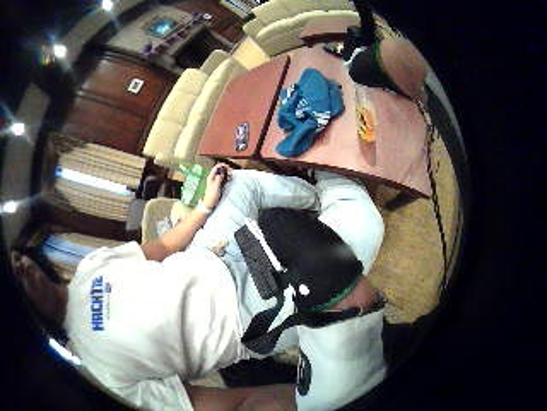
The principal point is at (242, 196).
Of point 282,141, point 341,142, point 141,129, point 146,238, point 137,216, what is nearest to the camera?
point 341,142

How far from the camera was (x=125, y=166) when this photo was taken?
2372mm

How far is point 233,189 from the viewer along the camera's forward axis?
537 mm

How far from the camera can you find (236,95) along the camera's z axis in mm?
803

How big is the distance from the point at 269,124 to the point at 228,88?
31.11 inches

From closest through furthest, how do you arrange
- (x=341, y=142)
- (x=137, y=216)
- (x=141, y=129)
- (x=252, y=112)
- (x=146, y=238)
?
1. (x=341, y=142)
2. (x=252, y=112)
3. (x=146, y=238)
4. (x=137, y=216)
5. (x=141, y=129)

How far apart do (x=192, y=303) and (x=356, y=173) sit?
53.3cm

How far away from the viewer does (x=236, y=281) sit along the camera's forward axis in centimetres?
32.9

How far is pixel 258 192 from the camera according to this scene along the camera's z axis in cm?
53.2

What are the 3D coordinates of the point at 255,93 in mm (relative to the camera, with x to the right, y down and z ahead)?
(76, -603, 645)

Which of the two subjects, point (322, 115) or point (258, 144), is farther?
point (258, 144)

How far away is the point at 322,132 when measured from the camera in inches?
13.87

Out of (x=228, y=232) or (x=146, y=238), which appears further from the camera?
(x=146, y=238)

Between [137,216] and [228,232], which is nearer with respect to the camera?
[228,232]

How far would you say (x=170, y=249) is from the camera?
472 millimetres

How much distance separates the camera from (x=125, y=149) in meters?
2.371

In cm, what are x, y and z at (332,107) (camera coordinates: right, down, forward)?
(28.2, -28.2, 31.1)

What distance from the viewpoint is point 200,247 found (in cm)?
44.9

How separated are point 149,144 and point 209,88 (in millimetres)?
1065

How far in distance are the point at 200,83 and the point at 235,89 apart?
1.295m

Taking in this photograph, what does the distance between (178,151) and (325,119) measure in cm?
154.4

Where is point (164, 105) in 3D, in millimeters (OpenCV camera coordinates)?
(-1103, -1303, 1465)

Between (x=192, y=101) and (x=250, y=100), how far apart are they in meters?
1.447
